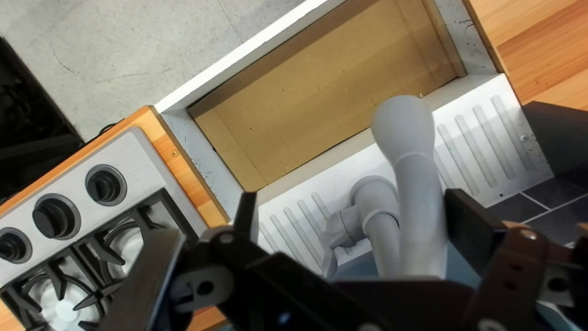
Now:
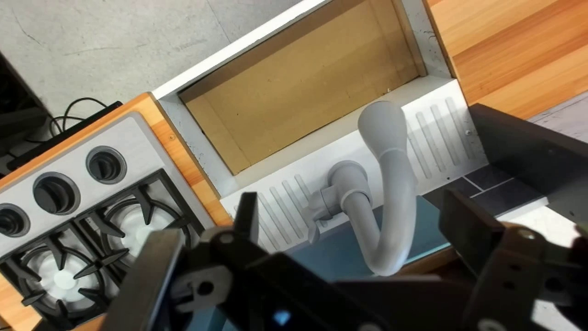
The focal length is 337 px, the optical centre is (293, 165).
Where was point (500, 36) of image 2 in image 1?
[558, 17]
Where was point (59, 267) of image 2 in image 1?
[59, 297]
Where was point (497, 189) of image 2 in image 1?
[569, 207]
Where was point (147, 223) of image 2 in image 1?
hidden
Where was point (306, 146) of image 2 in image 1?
[326, 161]
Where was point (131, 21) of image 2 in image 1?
[158, 47]
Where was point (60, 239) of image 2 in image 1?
[61, 266]
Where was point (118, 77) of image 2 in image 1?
[146, 102]
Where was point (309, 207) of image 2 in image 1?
[328, 231]
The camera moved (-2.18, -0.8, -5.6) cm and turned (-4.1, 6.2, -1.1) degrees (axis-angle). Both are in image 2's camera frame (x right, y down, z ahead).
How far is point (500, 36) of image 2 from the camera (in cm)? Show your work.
Same point in image 1: (558, 17)
Lens distortion: small
Without the rotation = (558, 17) rotated by (4.1, -6.2, 1.1) degrees = (514, 4)
Disparity in y = 4 − 36 = -32 px
Pixels from centre = 4 − 165 = -161 px
Depth = (focal length × move down − pixels from centre × move ahead) ÷ disparity = (337 × (-0.8) − (-161) × (-5.6)) ÷ (-32) = (-269.6 − 901.6) ÷ (-32) = -1171.2 ÷ (-32) = 36.6 cm
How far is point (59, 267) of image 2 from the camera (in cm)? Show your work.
Same point in image 1: (59, 297)
Lens distortion: small
Without the rotation = (59, 297) rotated by (4.1, -6.2, 1.1) degrees = (5, 275)
Disparity in x = 5 − 59 = -54 px
Pixels from centre = 5 − 293 = -288 px
Depth = (focal length × move right − pixels from centre × move ahead) ÷ disparity = (337 × (-2.18) − (-288) × (-5.6)) ÷ (-54) = (-734.66 − 1612.8) ÷ (-54) = -2347.46 ÷ (-54) = 43.5 cm
